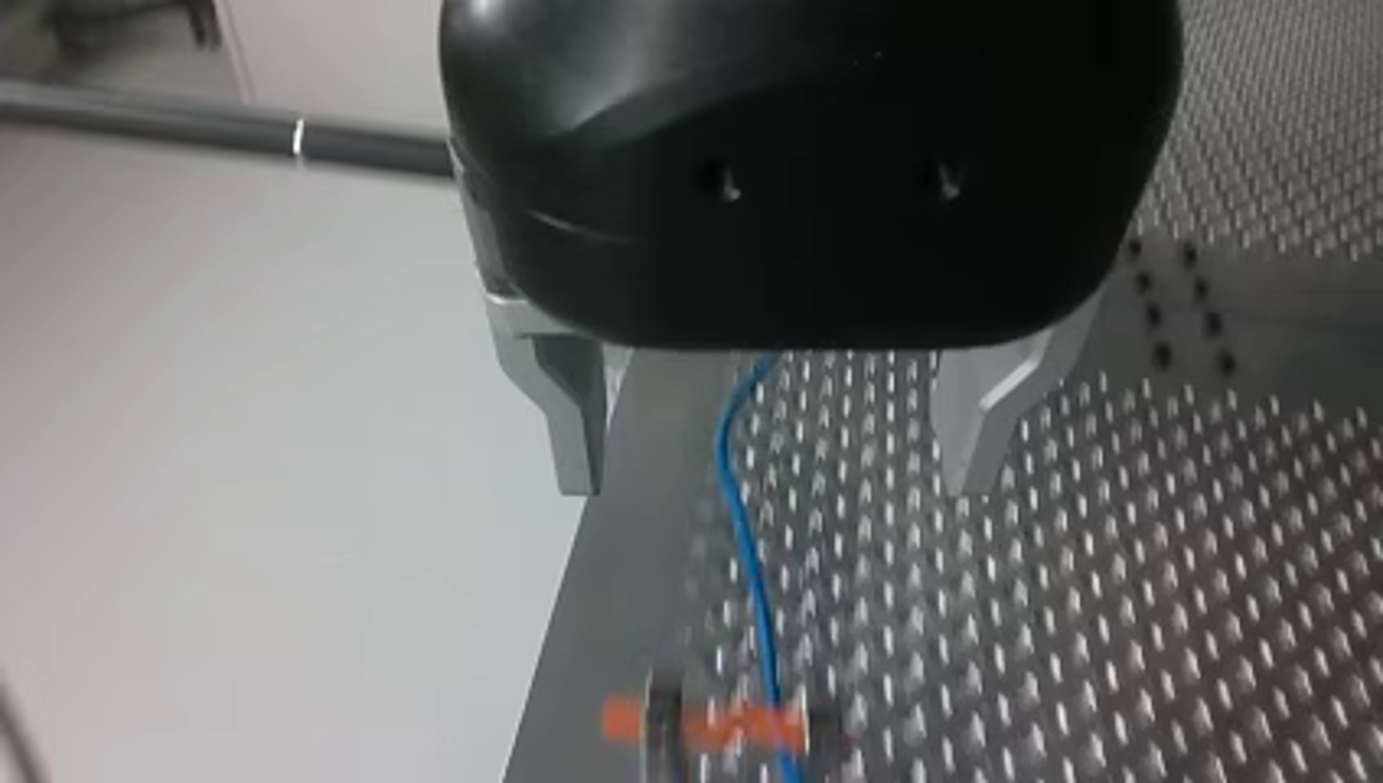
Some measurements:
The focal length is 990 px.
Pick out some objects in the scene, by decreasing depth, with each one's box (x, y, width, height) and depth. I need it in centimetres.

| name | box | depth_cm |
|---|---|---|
| dark metal pipe | [0, 78, 453, 101] | 64.3 |
| blue cable | [714, 356, 88, 427] | 45.2 |

